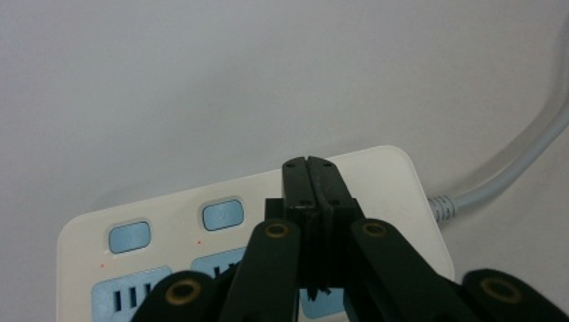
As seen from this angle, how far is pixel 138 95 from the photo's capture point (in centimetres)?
19.0

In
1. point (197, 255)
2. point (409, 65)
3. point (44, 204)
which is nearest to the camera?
point (197, 255)

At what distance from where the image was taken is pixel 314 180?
9.4 centimetres

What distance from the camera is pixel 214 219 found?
135mm

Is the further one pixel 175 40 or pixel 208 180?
pixel 175 40

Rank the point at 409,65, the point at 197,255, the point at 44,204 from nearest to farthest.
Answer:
the point at 197,255, the point at 44,204, the point at 409,65

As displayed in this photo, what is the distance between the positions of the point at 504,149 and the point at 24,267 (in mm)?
278

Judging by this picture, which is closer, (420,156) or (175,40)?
(420,156)

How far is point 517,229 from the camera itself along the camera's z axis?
0.536 feet

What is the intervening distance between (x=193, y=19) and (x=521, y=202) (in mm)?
238

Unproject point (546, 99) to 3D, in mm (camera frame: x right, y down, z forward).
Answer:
(167, -39, 191)

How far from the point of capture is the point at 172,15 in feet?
0.695

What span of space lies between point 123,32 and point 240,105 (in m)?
0.103

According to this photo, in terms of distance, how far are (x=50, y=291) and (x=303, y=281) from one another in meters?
0.149

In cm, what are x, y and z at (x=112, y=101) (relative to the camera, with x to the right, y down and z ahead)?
(-11.0, -3.8, 18.8)

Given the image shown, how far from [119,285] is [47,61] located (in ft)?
0.546

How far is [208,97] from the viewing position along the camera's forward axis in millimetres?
190

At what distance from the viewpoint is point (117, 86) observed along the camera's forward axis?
19.2cm

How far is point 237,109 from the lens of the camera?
18.7cm

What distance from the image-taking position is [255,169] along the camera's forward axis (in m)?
0.174

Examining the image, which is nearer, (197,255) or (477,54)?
(197,255)

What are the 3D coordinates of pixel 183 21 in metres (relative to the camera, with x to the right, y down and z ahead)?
(-0.071, -0.099, 0.210)

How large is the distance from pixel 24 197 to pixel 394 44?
24.8 centimetres
